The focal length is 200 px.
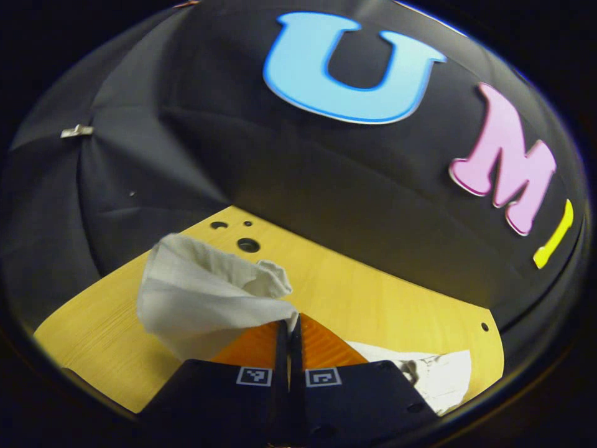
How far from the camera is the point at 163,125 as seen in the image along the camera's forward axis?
1.335ft

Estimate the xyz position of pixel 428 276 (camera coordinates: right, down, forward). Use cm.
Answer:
(36.9, 16.5, 45.9)

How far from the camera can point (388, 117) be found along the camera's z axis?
0.271 meters

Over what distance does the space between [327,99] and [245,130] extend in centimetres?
19.1

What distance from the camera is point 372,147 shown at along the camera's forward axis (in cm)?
32.4

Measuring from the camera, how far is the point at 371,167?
0.347 m

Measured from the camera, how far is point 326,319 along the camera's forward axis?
1.020ft

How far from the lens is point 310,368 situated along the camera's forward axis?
6.4cm

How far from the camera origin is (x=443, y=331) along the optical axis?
32.9cm

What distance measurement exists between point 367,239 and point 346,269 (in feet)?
0.332

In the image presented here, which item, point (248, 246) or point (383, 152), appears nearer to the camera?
point (383, 152)

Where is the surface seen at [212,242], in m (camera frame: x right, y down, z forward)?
(-0.190, 0.047, 0.408)

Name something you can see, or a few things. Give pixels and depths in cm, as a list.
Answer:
- white trousers (204, 292): 12.1 cm

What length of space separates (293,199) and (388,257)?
295mm

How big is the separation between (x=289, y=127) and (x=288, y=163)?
89 millimetres

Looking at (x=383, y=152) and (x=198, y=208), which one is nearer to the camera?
(x=383, y=152)

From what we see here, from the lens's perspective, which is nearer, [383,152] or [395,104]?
[395,104]

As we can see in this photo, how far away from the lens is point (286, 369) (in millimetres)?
63
